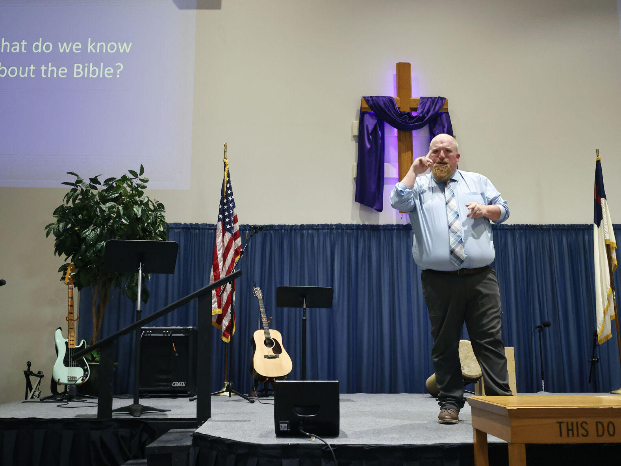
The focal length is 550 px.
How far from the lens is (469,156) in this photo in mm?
6385

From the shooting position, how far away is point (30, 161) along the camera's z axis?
6.11m

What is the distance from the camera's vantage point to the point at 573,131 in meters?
6.45

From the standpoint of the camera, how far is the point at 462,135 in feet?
21.1

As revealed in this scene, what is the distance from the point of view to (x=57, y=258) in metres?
6.04

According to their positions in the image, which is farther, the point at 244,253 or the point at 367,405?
the point at 244,253

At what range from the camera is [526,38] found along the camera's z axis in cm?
658

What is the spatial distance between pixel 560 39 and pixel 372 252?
3.42 meters

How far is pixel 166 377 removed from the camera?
4954mm

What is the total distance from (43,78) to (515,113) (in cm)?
543

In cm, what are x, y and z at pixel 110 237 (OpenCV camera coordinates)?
(-190, 4, 523)

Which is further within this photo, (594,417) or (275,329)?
(275,329)

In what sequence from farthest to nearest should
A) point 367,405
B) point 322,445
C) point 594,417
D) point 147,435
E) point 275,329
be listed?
point 275,329
point 367,405
point 147,435
point 322,445
point 594,417

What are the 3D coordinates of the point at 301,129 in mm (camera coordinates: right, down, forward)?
(-101, -1193, 6405)

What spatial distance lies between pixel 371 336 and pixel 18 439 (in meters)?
3.46

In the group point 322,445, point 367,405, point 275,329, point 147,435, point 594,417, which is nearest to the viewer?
point 594,417

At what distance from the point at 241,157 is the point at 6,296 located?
2962 millimetres

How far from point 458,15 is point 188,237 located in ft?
13.5

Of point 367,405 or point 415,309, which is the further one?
point 415,309

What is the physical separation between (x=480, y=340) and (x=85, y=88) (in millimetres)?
5268

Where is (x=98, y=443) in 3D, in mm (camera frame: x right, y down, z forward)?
(-1334, 1321, 3467)

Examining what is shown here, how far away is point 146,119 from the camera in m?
6.28

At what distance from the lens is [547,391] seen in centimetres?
576
